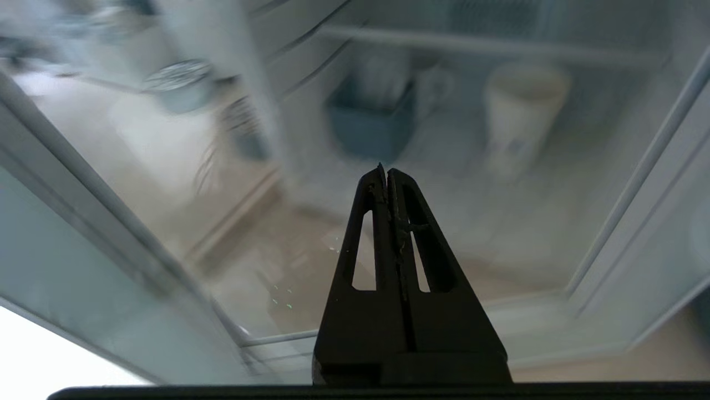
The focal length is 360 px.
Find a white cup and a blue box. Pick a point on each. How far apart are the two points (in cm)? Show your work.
White cup: at (526, 85), depth ≈ 42.1 cm
Blue box: at (373, 131), depth ≈ 40.4 cm
Gap in the image plane ≈ 18.7 cm
Depth gap = 42.1 - 40.4 = 1.7 cm
Distance = √(gap in the image plane² + depth gap²) = √(18.7² + 1.7²) = 18.8 cm
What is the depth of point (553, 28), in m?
0.376
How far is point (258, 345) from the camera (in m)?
0.376
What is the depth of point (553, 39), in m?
0.380
